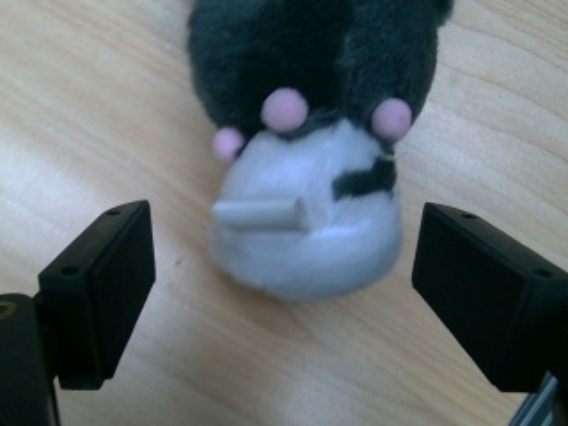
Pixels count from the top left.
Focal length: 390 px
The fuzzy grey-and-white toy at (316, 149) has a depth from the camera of 0.093 metres.
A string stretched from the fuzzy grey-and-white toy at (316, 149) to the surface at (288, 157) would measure 0.007 metres.
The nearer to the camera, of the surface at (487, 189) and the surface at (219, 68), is the surface at (219, 68).
